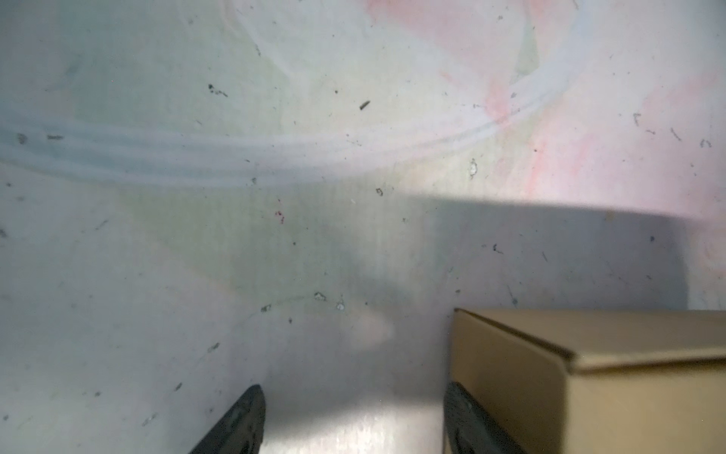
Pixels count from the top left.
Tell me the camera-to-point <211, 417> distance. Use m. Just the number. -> 0.096
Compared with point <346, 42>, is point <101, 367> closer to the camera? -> yes
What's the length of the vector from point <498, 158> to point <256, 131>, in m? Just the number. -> 0.112
